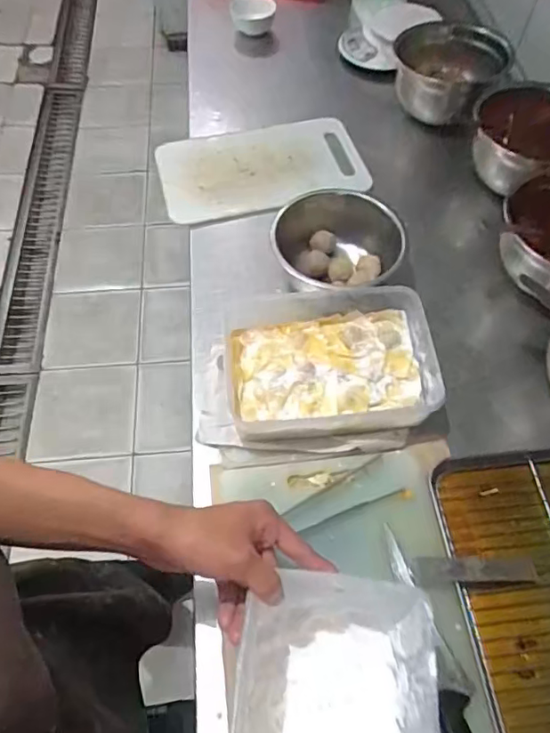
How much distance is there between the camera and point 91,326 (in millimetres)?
1779

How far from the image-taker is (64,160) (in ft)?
7.076

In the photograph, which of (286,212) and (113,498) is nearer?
(113,498)

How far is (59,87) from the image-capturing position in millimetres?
2440

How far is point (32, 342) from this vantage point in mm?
1742

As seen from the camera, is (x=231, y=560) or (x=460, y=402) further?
(x=460, y=402)

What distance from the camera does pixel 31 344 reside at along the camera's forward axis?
1739mm

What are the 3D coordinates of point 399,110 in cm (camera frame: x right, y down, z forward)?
(21.9, -45.2, 95.7)

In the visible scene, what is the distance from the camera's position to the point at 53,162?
2.191m

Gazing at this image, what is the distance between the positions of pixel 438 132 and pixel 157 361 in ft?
3.409

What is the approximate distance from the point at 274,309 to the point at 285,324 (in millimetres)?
26

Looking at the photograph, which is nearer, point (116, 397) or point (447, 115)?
point (447, 115)

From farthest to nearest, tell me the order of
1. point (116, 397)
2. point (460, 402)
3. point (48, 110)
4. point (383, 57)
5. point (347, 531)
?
point (48, 110) > point (116, 397) > point (383, 57) > point (460, 402) > point (347, 531)

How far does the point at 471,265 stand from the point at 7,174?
194.1 cm

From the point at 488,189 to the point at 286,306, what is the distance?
1.403 ft

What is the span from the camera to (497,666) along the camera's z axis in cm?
51.1

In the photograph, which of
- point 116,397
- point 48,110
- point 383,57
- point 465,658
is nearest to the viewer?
point 465,658

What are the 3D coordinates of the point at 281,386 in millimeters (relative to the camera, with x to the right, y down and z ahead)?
(8, 23, 620)

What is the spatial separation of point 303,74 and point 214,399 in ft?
2.489

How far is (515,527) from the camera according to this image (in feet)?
1.914

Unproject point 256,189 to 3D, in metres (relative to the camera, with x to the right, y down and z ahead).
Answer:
(-0.030, -0.291, 0.893)

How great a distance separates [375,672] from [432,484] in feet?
0.678

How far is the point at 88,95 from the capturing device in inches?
90.07
